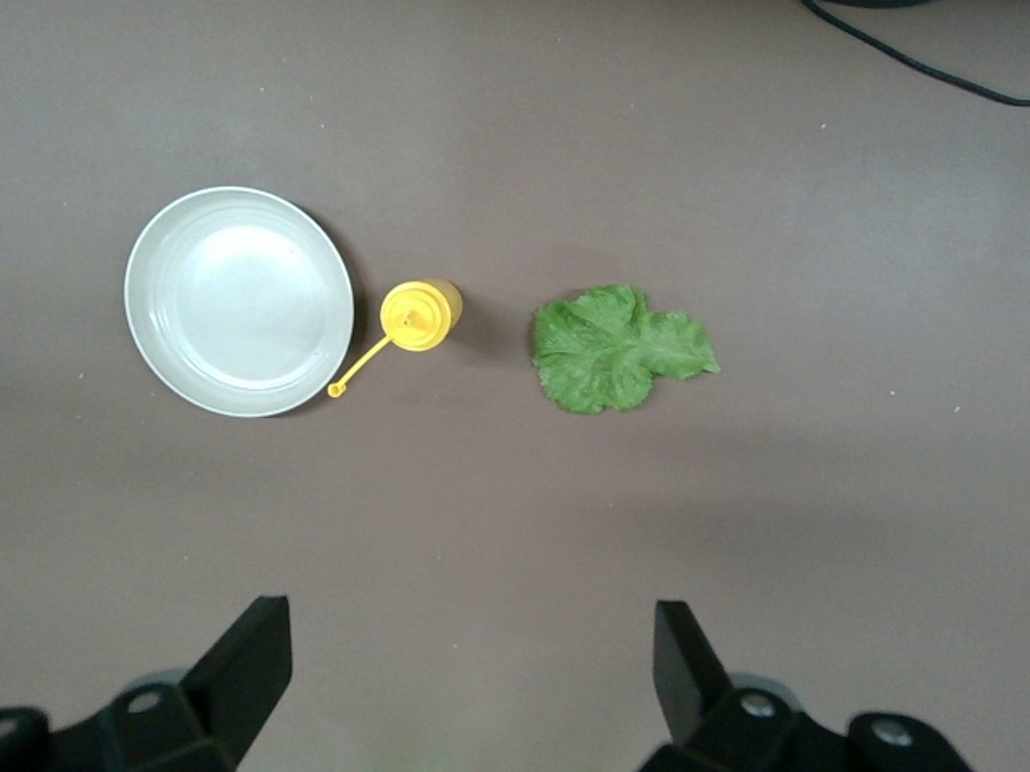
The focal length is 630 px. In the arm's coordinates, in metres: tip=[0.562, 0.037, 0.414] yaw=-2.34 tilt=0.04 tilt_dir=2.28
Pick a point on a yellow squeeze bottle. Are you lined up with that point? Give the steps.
Yellow squeeze bottle: at (422, 311)
Spot straight below the gripper: (504, 383)
Gap right in the image ≈ -0.051 m
Gap up in the image ≈ 0.072 m
Image right, in the arm's axes = (cos(yaw), sin(yaw)) = (cos(-2.34), sin(-2.34)) = (-0.696, -0.718)
Image up, in the arm's axes = (-sin(yaw), cos(yaw)) = (0.718, -0.696)
Move = gap right × image right + gap up × image up = -0.051 × (-0.696, -0.718) + 0.072 × (0.718, -0.696) = (0.087, -0.013) m
Goal = tip + move = (0.562, 0.037) + (0.087, -0.013) = (0.649, 0.024) m
Distance to move = √(0.087² + (-0.013)²) = 0.088 m
Lined up (within 0.02 m)? 0.088 ≥ 0.02, so no
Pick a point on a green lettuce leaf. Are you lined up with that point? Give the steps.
Green lettuce leaf: at (617, 344)
Spot straight below the gripper: (504, 383)
Gap right in the image ≈ 0.100 m
Gap up in the image ≈ 0.036 m
Image right, in the arm's axes = (cos(yaw), sin(yaw)) = (cos(-2.34), sin(-2.34)) = (-0.696, -0.718)
Image up, in the arm's axes = (-sin(yaw), cos(yaw)) = (0.718, -0.696)
Move = gap right × image right + gap up × image up = 0.100 × (-0.696, -0.718) + 0.036 × (0.718, -0.696) = (-0.044, -0.097) m
Goal = tip + move = (0.562, 0.037) + (-0.044, -0.097) = (0.518, -0.060) m
Distance to move = √((-0.044)² + (-0.097)²) = 0.107 m
Lined up (within 0.02 m)? 0.107 ≥ 0.02, so no
